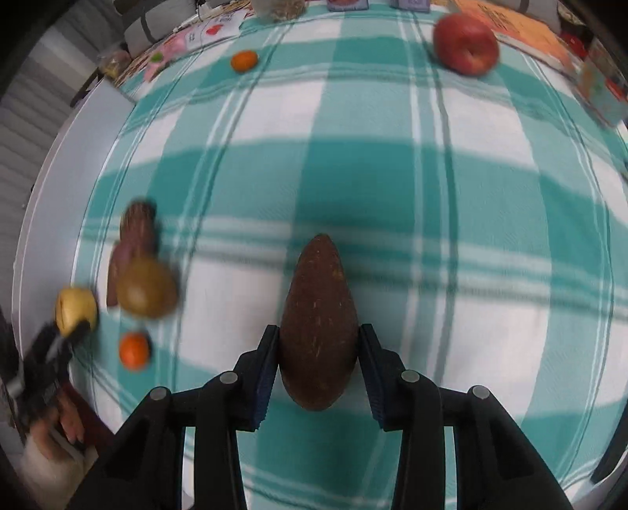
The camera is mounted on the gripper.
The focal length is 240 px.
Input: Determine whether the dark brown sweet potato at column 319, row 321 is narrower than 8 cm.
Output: Yes
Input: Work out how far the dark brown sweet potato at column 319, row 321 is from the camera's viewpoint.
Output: 10 cm
